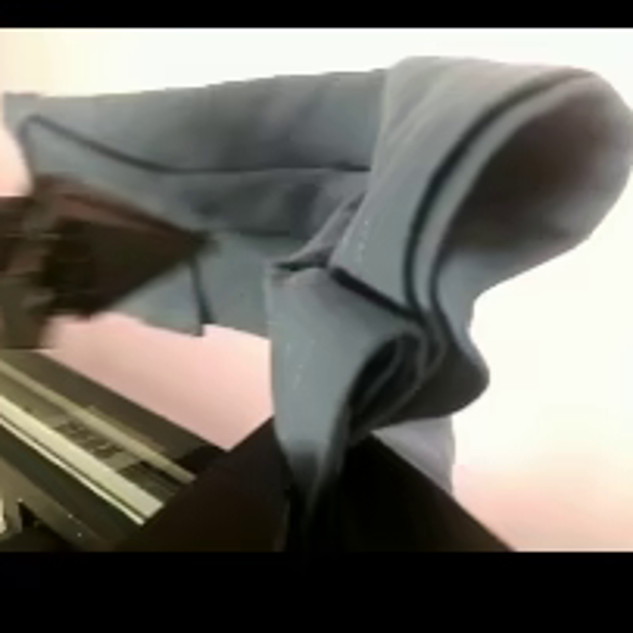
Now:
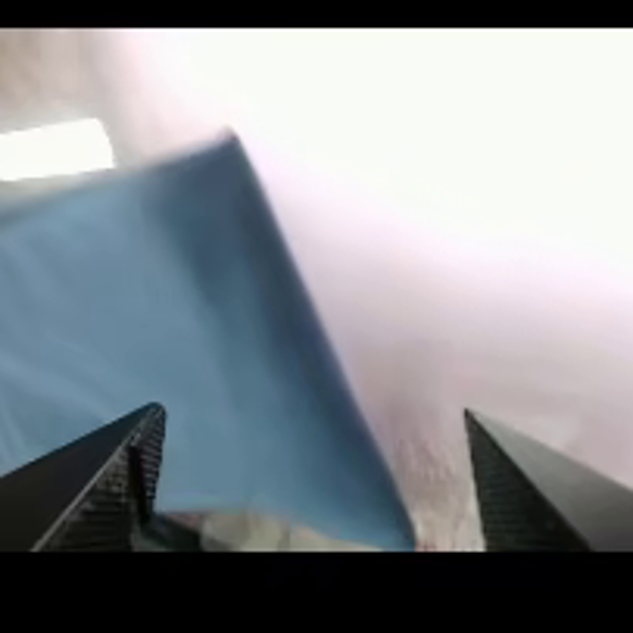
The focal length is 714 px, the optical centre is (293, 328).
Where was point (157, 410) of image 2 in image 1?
on the gripper
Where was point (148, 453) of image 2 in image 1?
on the gripper
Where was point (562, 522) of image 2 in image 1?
on the gripper
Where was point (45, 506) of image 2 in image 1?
on the gripper
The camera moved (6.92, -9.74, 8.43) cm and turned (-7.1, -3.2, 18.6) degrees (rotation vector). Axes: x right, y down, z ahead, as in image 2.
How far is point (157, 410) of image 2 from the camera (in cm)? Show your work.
In image 1: it moves with the camera, so can't triangulate
Depth ~ 16.2 cm
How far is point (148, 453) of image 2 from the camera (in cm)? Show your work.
In image 1: it moves with the camera, so can't triangulate
Depth ~ 15.3 cm
